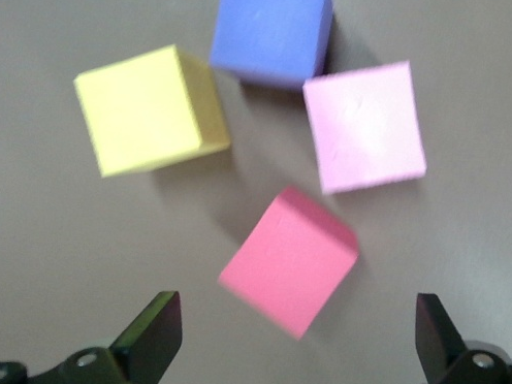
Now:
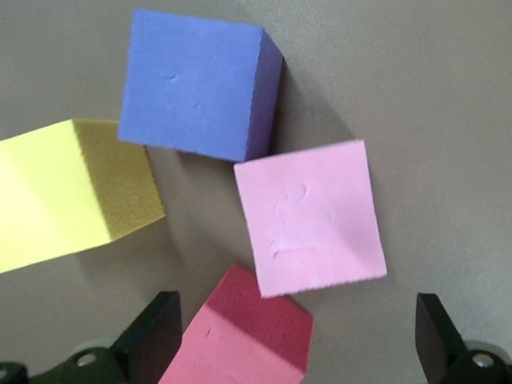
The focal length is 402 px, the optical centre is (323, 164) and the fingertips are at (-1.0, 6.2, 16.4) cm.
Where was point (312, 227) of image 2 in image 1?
[365, 134]
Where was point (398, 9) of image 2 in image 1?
out of view
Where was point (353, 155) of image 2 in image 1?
[399, 75]
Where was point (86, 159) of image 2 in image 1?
[183, 79]
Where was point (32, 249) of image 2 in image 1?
[137, 151]
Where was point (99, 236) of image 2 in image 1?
[193, 142]
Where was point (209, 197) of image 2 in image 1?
[267, 128]
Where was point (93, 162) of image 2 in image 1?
[188, 83]
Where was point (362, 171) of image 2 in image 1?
[407, 88]
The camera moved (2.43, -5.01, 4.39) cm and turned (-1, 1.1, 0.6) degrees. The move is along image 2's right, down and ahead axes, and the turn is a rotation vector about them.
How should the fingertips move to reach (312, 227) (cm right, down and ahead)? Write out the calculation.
Same point in image 1: (365, 134)
Lens distortion: small
With the camera's turn undone = (365, 134) rotated by (1, -1.1, -0.6) degrees = (357, 127)
Parallax in y = 127 - 227 = -100 px
Pixels from centre = 127 - 164 = -37 px
Depth = (focal length * move down - pixels from centre * move ahead) / parallax = (402 * (-5.01) - (-37) * 4.39) / (-100) = (-2014.02 - (-162.43)) / (-100) = -1851.59 / (-100) = 18.5 cm
Right of the camera = (x - centre x) * depth / focal length = (312 - 323) * 18.5 / 402 = -0.5 cm
Down from the camera = (y - centre y) * depth / focal length = (227 - 164) * 18.5 / 402 = 2.9 cm
Offset = (right, down, depth) - fingertips = (-0.5, 2.9, 18.5) - (-1.0, 6.2, 16.4) = (0.5, -3.3, 2.1) cm
Would closing now pinch that exact spot? no
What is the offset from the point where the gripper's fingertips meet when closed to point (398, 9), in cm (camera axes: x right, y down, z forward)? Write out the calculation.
Same point in image 1: out of view, so can't triangulate
Depth by eye ~ 23.0 cm
Right of the camera = (x - centre x) * depth / focal length = (398 - 323) * 23.0 / 402 = 4.3 cm
Down from the camera = (y - centre y) * depth / focal length = (9 - 164) * 23.0 / 402 = -8.9 cm
Offset = (right, down, depth) - fingertips = (4.3, -8.9, 23.0) - (-1.0, 6.2, 16.4) = (5.3, -15.1, 6.6) cm
Would closing now pinch that exact spot? no
